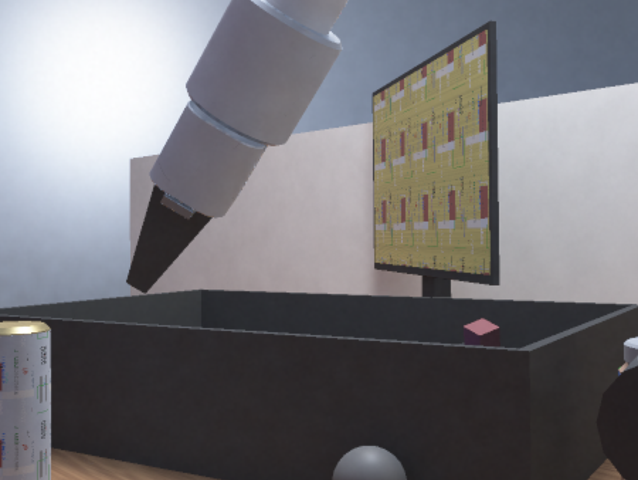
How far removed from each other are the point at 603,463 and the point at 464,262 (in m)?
0.382

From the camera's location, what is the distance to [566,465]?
61.7 centimetres

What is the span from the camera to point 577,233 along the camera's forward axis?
3.923 ft

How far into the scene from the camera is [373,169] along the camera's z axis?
4.783ft

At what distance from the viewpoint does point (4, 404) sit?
572 mm

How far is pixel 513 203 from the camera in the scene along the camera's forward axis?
1.274 metres

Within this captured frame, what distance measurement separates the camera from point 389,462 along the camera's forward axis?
56.0cm

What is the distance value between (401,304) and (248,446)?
1.320 ft

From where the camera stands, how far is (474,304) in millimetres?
973

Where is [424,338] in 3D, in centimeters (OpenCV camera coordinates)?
(12.7, 11.9, 100.6)

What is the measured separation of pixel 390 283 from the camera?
1466 mm

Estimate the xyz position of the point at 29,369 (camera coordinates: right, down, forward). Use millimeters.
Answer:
(-202, 91, 579)

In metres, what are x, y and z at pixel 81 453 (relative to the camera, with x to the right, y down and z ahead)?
(-0.216, 0.194, 0.757)

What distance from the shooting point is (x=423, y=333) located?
1007 millimetres
